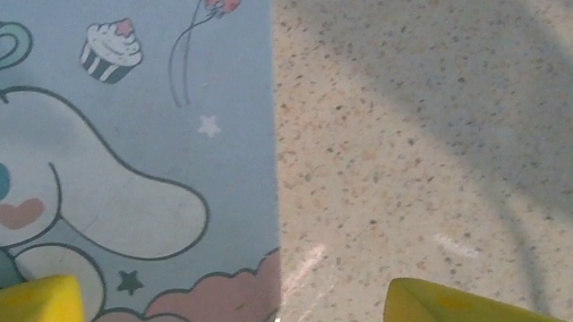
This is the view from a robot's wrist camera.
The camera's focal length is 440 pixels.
For alignment with the tin at (90,92), how much vertical motion in the tool frame does the gripper need? (in cm)
up: 3.5 cm
Give the horizontal offset in the image from the fingertips to the tin at (90,92). (in cm)
left: 3.4 cm
How much more forward travel do the fingers need to be level with the tin at (90,92)? (in cm)
2.9 cm
